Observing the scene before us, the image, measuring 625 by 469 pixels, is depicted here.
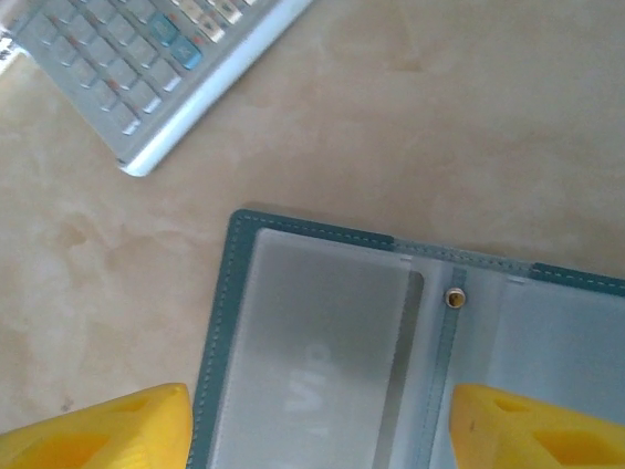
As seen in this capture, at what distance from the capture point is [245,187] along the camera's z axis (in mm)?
162

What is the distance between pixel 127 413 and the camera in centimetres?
7.6

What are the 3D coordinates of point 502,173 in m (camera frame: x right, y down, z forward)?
(0.063, -0.020, 0.143)

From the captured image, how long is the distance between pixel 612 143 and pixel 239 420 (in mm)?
154

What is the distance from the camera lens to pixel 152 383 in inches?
6.45

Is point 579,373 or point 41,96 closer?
point 579,373

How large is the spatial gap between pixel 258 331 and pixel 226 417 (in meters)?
0.033

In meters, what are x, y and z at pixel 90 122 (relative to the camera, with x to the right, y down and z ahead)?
(-0.081, -0.041, 0.159)

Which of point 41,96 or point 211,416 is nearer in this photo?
point 211,416

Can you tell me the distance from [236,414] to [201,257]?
0.058 metres

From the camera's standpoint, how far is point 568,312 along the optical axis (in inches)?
4.95

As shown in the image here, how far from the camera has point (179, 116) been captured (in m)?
0.154

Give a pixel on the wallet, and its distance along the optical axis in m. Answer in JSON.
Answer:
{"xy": [330, 336], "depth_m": 0.143}

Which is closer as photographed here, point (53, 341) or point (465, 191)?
point (465, 191)

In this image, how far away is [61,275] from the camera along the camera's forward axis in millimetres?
176

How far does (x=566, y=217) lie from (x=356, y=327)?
0.076m

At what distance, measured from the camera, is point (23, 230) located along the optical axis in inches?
7.15

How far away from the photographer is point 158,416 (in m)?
0.076
